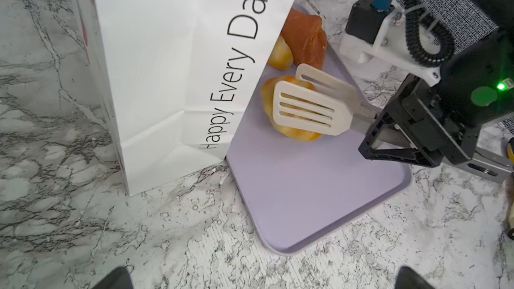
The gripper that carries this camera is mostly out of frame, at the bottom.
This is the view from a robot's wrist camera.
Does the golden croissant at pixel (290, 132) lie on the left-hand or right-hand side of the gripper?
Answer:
Measured against the claw, the golden croissant at pixel (290, 132) lies right.
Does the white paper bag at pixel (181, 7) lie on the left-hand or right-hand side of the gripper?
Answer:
Measured against the claw, the white paper bag at pixel (181, 7) lies left.
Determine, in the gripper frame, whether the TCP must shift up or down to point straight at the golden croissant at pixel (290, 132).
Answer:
In the gripper's frame, the vertical direction toward the golden croissant at pixel (290, 132) is down.
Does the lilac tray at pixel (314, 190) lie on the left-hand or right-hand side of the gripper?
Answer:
Measured against the claw, the lilac tray at pixel (314, 190) lies right.
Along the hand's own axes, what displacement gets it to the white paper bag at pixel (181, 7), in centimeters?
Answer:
Measured from the fingertips in the end effector's frame, the white paper bag at pixel (181, 7) lies 3.9 centimeters to the left, 7.8 centimeters up and 8.8 centimeters forward.
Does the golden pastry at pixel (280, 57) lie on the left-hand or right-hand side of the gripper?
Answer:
Measured against the claw, the golden pastry at pixel (280, 57) lies right.
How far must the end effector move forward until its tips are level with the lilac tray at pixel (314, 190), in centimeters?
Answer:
Moving straight along its axis, the tool tip reaches the level of the lilac tray at pixel (314, 190) after 22.0 centimeters.
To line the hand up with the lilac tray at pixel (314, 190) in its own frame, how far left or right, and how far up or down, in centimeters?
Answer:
To line the gripper up with the lilac tray at pixel (314, 190) in its own frame, it should move 7.4 centimeters to the right and 13.8 centimeters down.
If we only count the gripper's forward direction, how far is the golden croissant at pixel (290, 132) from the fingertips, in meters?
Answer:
Projected onto the approach axis, the distance from the fingertips to the golden croissant at pixel (290, 132) comes to 0.235 meters.
